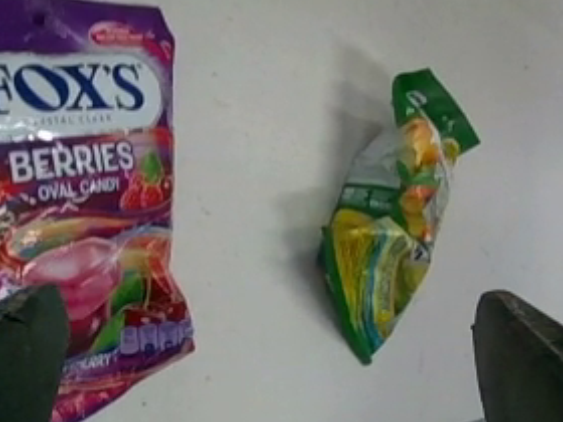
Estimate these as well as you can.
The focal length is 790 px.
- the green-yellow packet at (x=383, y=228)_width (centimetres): 6
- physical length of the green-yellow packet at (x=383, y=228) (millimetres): 155
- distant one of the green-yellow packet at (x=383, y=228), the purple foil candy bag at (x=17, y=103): green-yellow packet
